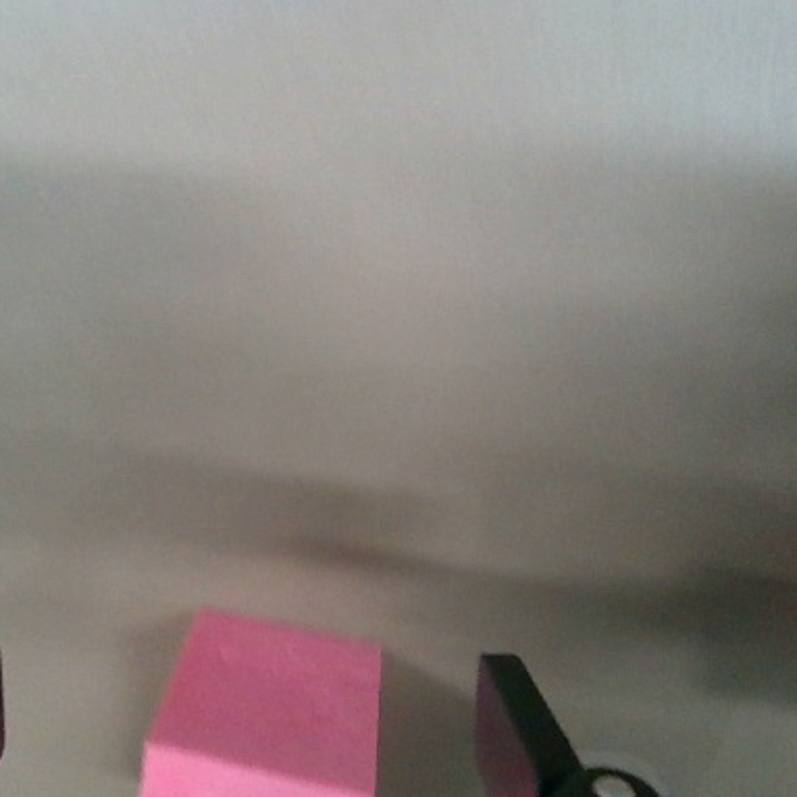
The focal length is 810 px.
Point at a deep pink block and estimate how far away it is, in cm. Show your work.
Location: (254, 758)
Endpoints: (146, 742), (377, 769)
Size in the image = √((377 − 146)² + (769 − 742)²) = 233 px
Real size ≈ 6.0 cm
Depth = focal length × real size ÷ size in the image = 810 × 6.0 ÷ 233 = 20.9 cm
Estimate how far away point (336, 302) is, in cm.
21.6
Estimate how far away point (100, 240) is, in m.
0.22
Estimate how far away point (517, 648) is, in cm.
24.3
